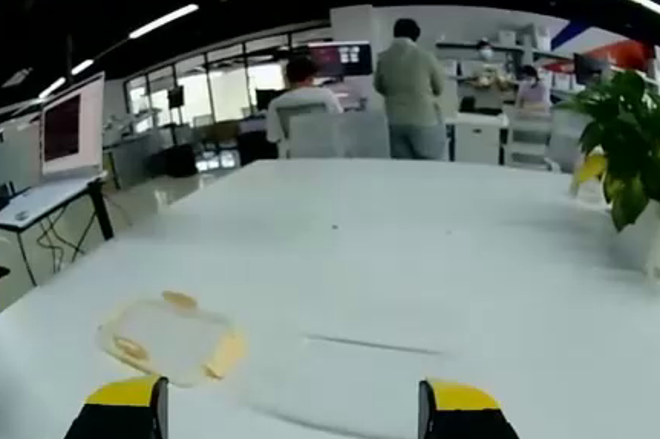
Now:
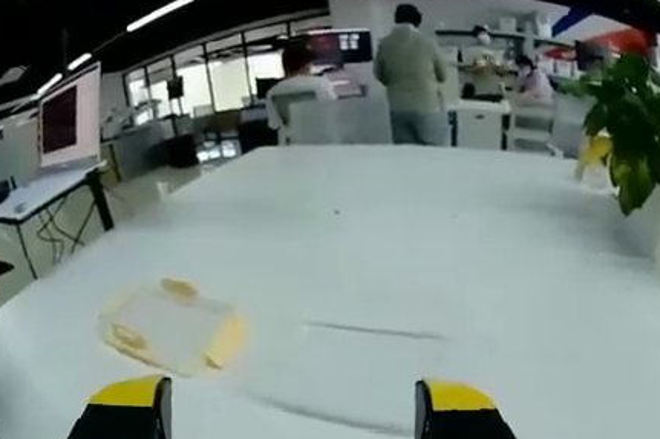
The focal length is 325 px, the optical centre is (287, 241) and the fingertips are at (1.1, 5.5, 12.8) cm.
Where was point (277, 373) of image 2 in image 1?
[277, 385]
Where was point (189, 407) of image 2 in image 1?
[188, 416]
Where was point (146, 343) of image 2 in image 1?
[147, 354]
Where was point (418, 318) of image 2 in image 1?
[416, 332]
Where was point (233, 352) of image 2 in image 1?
[233, 363]
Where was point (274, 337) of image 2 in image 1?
[274, 349]
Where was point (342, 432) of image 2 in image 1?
out of view
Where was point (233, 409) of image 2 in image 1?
[232, 418]
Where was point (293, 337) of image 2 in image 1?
[292, 349]
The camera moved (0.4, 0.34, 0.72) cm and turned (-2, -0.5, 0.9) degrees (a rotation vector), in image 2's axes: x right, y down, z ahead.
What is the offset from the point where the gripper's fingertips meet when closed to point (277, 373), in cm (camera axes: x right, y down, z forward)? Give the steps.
Same point in image 1: (277, 385)
Lens distortion: small
Without the rotation = (277, 385) rotated by (2, 0.5, -0.9) degrees = (282, 372)
Parallax in x = 282 - 277 = 5 px, too small to triangulate
Estimated depth: about 28.0 cm
Right of the camera: about -0.9 cm
Down from the camera: about 12.2 cm
From the fingertips = (right, down, depth) - fingertips = (-0.9, 12.2, 28.0) - (1.1, 5.5, 12.8) = (-2.0, 6.7, 15.2) cm
Would closing now pinch that exact spot? no
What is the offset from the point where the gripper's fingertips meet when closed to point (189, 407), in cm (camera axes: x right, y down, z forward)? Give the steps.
Same point in image 1: (188, 416)
Lens distortion: too large to triangulate
Estimated depth: about 25.2 cm
Right of the camera: about -8.7 cm
Down from the camera: about 14.8 cm
From the fingertips = (right, down, depth) - fingertips = (-8.7, 14.8, 25.2) - (1.1, 5.5, 12.8) = (-9.8, 9.3, 12.4) cm
Would closing now pinch that exact spot? no
